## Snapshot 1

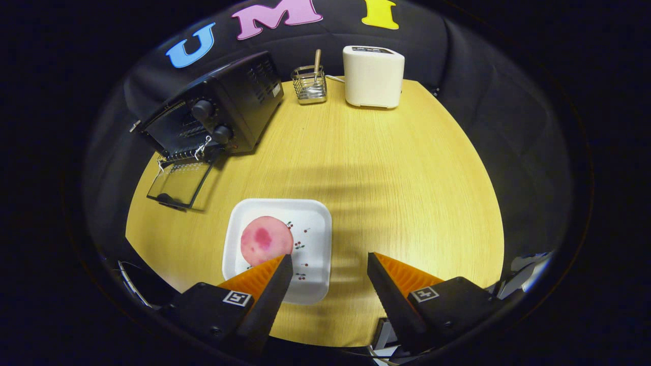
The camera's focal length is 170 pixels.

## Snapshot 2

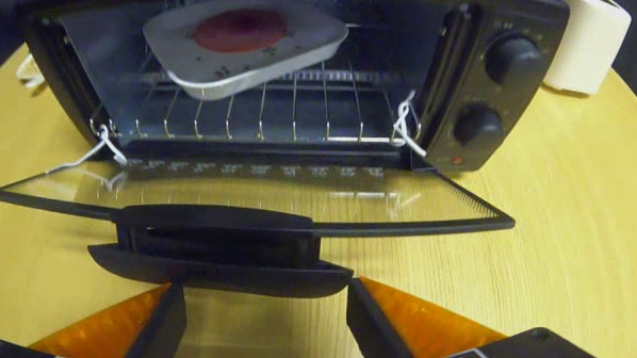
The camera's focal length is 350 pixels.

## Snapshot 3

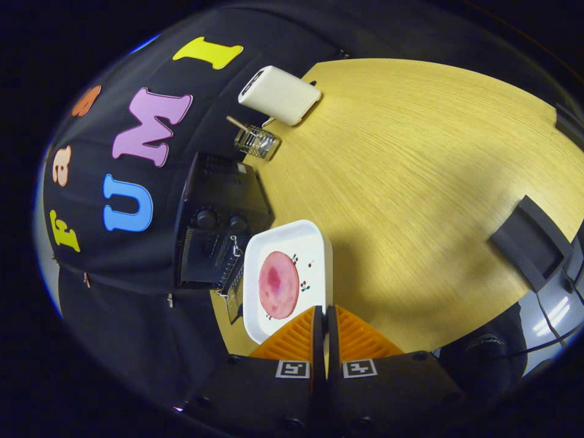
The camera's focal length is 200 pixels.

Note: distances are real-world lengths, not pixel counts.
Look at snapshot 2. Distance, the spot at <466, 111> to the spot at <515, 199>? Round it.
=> Approximately 0.13 m.
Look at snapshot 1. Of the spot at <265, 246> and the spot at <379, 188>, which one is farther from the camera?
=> The spot at <379, 188>.
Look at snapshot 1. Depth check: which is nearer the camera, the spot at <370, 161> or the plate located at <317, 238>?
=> The plate located at <317, 238>.
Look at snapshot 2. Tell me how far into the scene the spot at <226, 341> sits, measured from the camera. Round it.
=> Approximately 0.20 m.
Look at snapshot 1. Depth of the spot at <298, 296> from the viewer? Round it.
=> Approximately 0.16 m.
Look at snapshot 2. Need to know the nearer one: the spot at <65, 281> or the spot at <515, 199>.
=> The spot at <65, 281>.
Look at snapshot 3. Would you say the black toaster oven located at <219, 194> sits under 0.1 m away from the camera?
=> No.
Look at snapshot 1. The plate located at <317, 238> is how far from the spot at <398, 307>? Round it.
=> Approximately 0.15 m.
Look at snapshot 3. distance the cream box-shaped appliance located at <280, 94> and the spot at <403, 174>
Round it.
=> Approximately 0.32 m.
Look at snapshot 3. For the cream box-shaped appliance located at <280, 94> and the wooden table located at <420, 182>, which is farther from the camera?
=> The cream box-shaped appliance.
